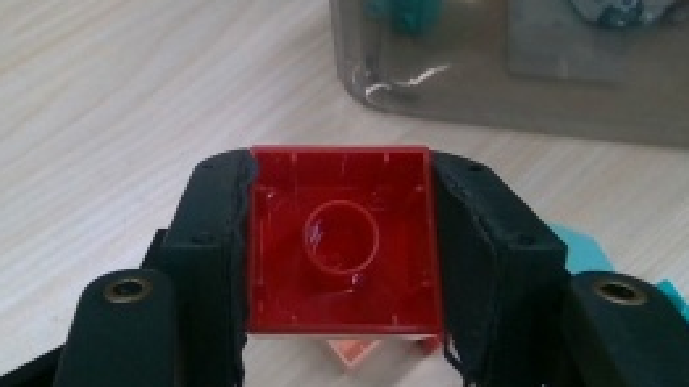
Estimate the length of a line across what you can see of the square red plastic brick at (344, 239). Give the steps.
Physical size ≈ 3.5 cm
Opposite edges: (344, 148), (344, 333)
Size in pixels = 333 − 148 = 185 px
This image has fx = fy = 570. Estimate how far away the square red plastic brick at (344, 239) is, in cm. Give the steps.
Depth = focal length × physical size ÷ size in pixels = 570 × 3.5 ÷ 185 = 10.8 cm
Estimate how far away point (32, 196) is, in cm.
25.0
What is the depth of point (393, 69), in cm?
26.5
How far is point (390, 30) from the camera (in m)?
0.275
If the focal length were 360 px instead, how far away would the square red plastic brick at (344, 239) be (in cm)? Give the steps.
Depth = focal length × physical size ÷ size in pixels = 360 × 3.5 ÷ 185 = 6.8 cm
